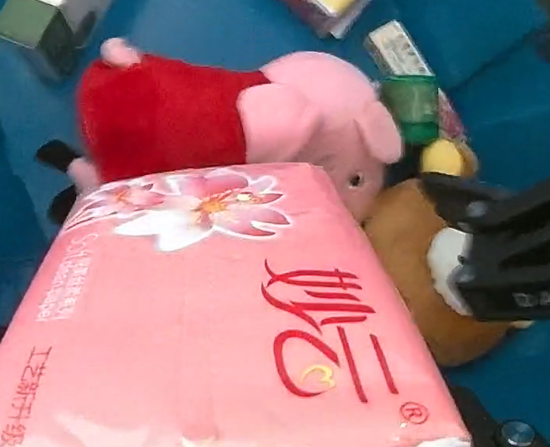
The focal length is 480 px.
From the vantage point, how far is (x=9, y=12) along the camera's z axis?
0.768 feet

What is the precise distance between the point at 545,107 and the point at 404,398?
9.29 inches

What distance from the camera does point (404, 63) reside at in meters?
0.33

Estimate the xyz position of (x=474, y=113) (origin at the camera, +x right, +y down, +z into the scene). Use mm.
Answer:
(141, -74, 308)

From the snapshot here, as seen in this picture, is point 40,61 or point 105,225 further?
point 40,61

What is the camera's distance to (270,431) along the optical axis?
73mm

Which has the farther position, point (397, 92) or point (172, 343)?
point (397, 92)

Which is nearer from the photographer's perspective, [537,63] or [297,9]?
[537,63]

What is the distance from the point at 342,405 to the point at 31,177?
294 millimetres

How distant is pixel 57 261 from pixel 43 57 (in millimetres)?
196

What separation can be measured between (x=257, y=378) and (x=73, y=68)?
295mm

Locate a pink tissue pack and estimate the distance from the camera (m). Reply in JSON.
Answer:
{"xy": [216, 339], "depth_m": 0.093}

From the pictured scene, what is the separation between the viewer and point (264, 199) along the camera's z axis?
0.14 meters

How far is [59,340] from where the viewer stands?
0.09 meters

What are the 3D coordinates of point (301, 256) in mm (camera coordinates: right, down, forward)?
(7, 8, 118)

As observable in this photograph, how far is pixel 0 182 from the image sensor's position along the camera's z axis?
0.27 meters

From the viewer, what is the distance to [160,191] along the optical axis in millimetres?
147

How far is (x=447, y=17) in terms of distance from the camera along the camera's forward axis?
11.38 inches
